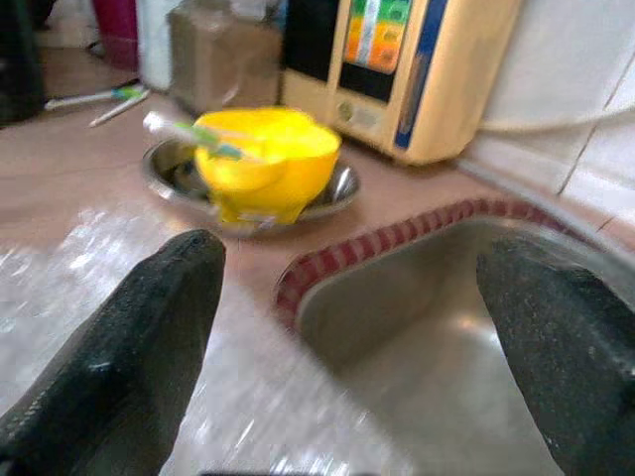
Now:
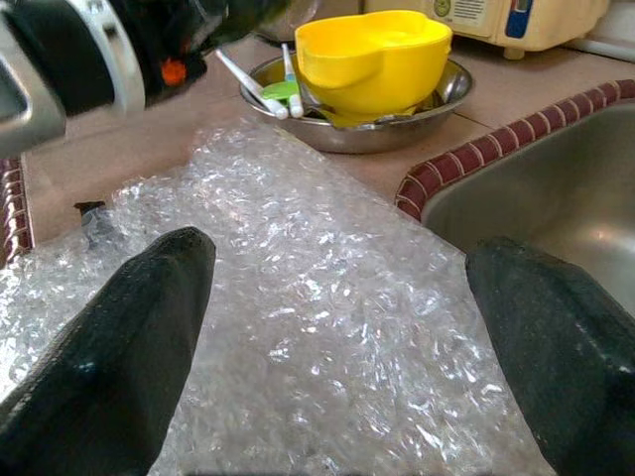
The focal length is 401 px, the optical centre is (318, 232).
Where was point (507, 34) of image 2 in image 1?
[394, 146]
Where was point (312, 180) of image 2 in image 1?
hidden
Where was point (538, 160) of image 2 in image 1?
[410, 258]
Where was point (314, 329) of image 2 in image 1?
hidden
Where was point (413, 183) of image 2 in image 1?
[294, 274]
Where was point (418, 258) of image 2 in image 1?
[267, 360]
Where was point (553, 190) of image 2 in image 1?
[424, 284]
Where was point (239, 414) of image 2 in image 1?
out of view
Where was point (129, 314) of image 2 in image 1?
on the gripper
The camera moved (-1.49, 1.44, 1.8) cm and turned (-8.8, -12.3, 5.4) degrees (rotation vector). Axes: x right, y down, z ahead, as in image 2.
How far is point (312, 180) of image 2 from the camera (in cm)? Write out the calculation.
Same point in image 1: hidden, so can't triangulate
Depth ≈ 15.8 cm
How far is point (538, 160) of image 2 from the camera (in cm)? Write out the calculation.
Same point in image 1: (410, 258)
Lens distortion: small
Corrected for the turn = (410, 258) rotated by (8.8, 12.3, -5.4) degrees = (507, 182)
Shift in x = 507 - 538 = -31 px
Pixels from centre = 507 - 318 = 189 px
Depth = (focal length * move right - pixels from centre * move ahead) / shift = (401 * (-1.49) - 189 * 1.8) / (-31) = (-597.49 - 340.2) / (-31) = -937.69 / (-31) = 30.2 cm
